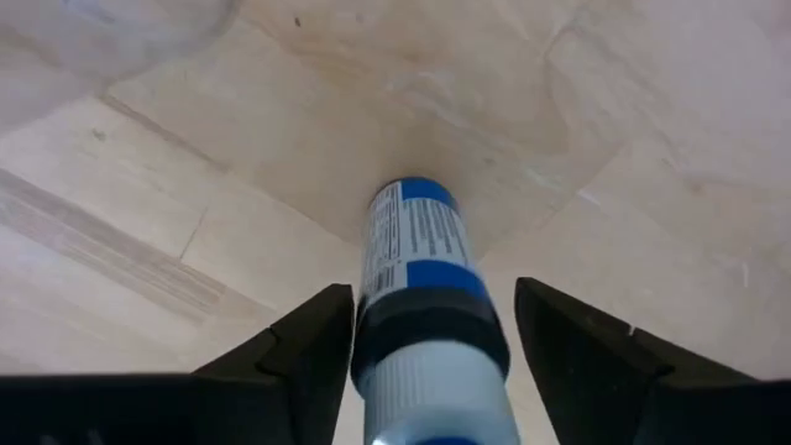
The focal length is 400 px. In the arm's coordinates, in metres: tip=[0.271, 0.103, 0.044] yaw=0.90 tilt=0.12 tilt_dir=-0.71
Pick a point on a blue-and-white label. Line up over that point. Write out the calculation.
Blue-and-white label: at (420, 267)
Going straight down, the gripper lands at: (424, 213)
Gap right in the picture: about -0.005 m
Gap up in the picture: about 0.018 m (measured in the arm's xy plane; from this camera angle, the point appears below the landing spot)
Picture right, in the arm's axes = (cos(yaw), sin(yaw)) = (cos(0.90), sin(0.90)) = (0.622, 0.783)
Picture up, in the arm's axes = (-sin(yaw), cos(yaw)) = (-0.783, 0.622)
Move = gap right * picture right + gap up * picture up = -0.005 * (0.622, 0.783) + 0.018 * (-0.783, 0.622) = (-0.017, 0.007) m
New position = tip + move = (0.271, 0.103) + (-0.017, 0.007) = (0.254, 0.110) m
Length of the move = sqrt((-0.017)^2 + 0.007^2) = 0.018 m
Already lined up (within 0.02 m)? 0.018 < 0.02, so yes
